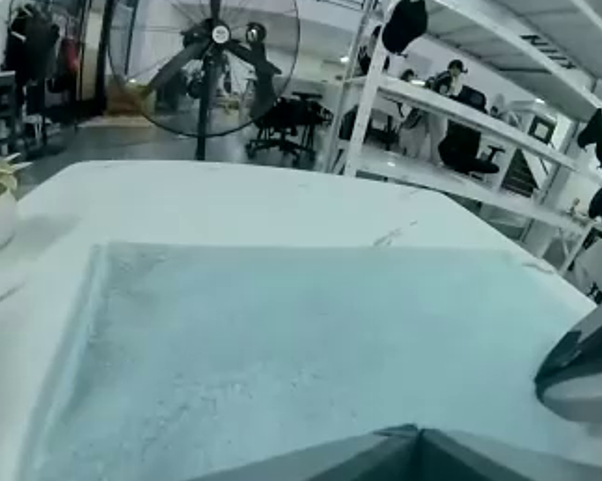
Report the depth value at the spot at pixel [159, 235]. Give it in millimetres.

263 millimeters

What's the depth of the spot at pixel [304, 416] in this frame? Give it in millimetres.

116 millimeters

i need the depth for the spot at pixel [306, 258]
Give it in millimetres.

250 millimeters

